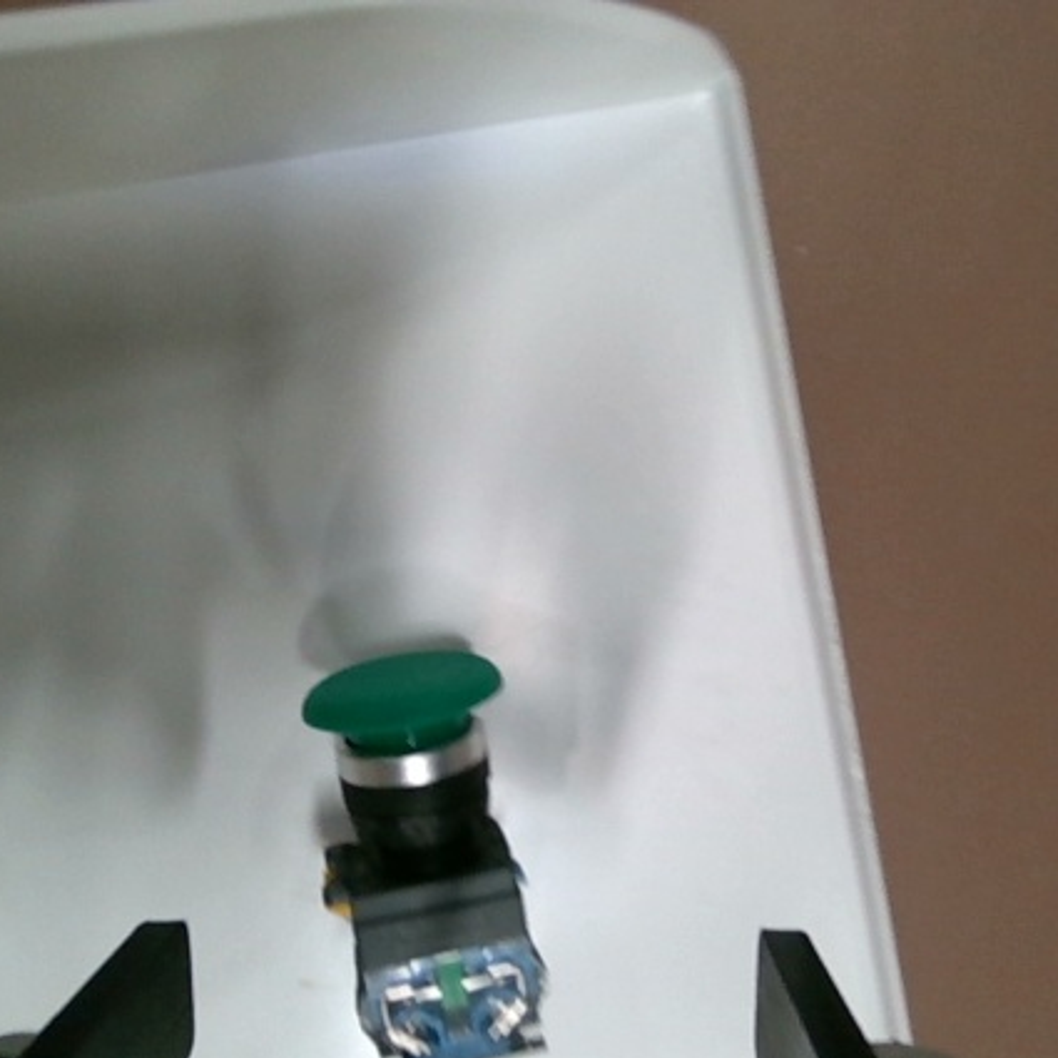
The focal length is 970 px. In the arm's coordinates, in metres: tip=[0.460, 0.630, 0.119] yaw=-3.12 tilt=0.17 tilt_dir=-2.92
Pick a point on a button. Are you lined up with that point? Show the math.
Button: pixel (419, 857)
Where the gripper would land: (471, 903)
Error right in the image ≈ -0.010 m
Error up in the image ≈ 0.009 m
Image right, in the arm's axes = (cos(yaw), sin(yaw)) = (cos(-3.12), sin(-3.12)) = (-1.000, -0.022)
Image up, in the arm's axes = (-sin(yaw), cos(yaw)) = (0.022, -1.000)
Move = error right * image right + error up * image up = -0.010 * (-1.000, -0.022) + 0.009 * (0.022, -1.000) = (0.010, -0.009) m
Target = tip + move = (0.460, 0.630) + (0.010, -0.009) = (0.470, 0.621) m
Distance to move = sqrt(0.010^2 + (-0.009)^2) = 0.013 m
Lined up (within 0.02 m)? 0.013 < 0.02, so yes
